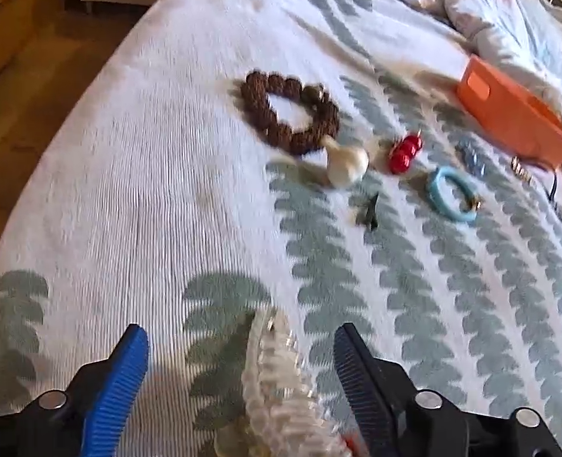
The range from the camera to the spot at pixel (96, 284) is 171mm.
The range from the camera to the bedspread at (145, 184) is 218mm.
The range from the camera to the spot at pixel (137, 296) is 171mm.
